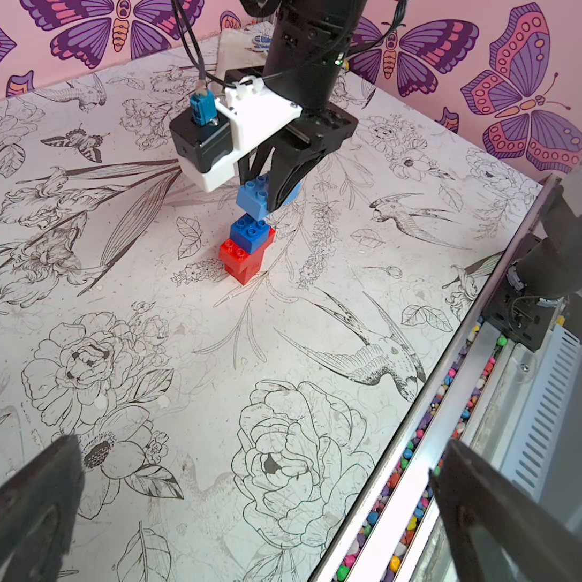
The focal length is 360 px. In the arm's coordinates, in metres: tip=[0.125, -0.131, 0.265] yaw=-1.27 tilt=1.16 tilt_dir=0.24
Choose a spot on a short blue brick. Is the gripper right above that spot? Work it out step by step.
Short blue brick: pixel (251, 230)
Spot straight below the gripper: (217, 534)
Gap right in the picture ~ 0.013 m
Gap up in the picture ~ 0.241 m
Picture right, in the arm's axes = (cos(yaw), sin(yaw)) = (cos(-1.27), sin(-1.27)) = (0.296, -0.955)
Picture up, in the arm's axes = (-sin(yaw), cos(yaw)) = (0.955, 0.296)
Move = gap right * picture right + gap up * picture up = 0.013 * (0.296, -0.955) + 0.241 * (0.955, 0.296) = (0.234, 0.059) m
New position = tip + move = (0.125, -0.131) + (0.234, 0.059) = (0.359, -0.072) m
Distance to move = sqrt(0.234**2 + 0.059**2) = 0.241 m
Lined up (within 0.02 m)? 0.241 >= 0.02, so no
